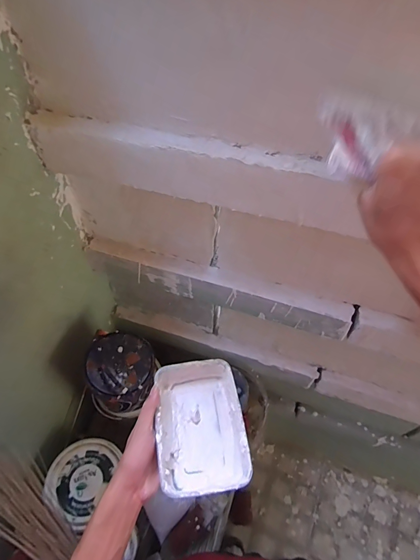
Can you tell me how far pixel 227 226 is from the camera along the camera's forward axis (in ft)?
1.966

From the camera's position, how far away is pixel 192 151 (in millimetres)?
447

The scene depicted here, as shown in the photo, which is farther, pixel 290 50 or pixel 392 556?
pixel 392 556

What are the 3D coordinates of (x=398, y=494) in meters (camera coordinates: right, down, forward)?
(0.771, 0.876, 1.342)

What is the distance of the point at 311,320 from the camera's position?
64.5 cm

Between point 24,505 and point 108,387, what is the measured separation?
0.793 ft

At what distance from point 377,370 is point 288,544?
90.3 centimetres

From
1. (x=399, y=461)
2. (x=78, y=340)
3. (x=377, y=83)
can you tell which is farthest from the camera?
(x=399, y=461)

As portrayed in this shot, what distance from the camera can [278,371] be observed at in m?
0.855

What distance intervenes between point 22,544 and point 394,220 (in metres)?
0.751

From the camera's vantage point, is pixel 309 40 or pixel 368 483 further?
pixel 368 483

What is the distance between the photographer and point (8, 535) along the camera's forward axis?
1.805ft

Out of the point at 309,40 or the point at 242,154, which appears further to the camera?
the point at 242,154

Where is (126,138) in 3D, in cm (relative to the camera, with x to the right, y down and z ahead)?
(-12.5, -21.2, 49.0)

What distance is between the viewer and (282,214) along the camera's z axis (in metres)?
0.473

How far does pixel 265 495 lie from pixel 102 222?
1.275 metres

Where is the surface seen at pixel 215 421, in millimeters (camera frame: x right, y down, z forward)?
(8, 207, 479)

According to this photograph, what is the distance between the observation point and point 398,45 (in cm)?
32.2

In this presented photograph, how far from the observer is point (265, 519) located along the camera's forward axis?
1.290 metres

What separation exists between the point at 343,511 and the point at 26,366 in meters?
1.346

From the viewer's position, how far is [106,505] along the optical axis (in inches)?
15.20

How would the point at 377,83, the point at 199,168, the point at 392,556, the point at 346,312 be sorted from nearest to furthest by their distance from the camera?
the point at 377,83
the point at 199,168
the point at 346,312
the point at 392,556

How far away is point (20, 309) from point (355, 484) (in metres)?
1.454
